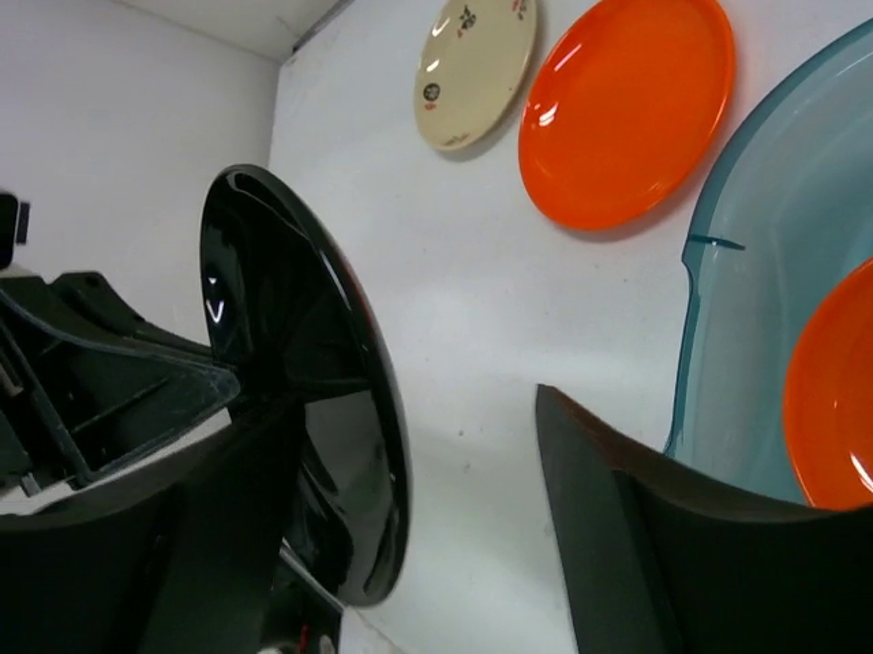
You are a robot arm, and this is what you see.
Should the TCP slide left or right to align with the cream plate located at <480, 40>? right
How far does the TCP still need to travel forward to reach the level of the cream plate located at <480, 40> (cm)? 40.1 cm
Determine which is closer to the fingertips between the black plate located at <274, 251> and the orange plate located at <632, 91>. the black plate
